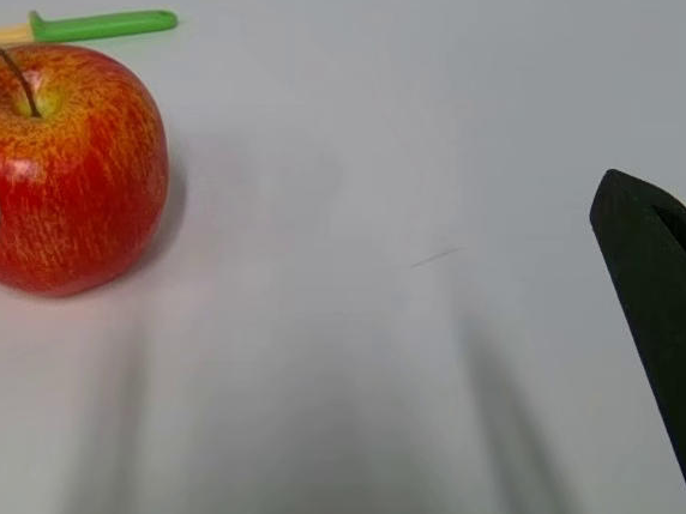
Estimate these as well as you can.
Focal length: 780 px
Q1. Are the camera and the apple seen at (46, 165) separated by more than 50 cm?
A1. No

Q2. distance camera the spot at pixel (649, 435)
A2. 20.5 cm

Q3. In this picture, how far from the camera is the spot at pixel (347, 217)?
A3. 27.4 cm

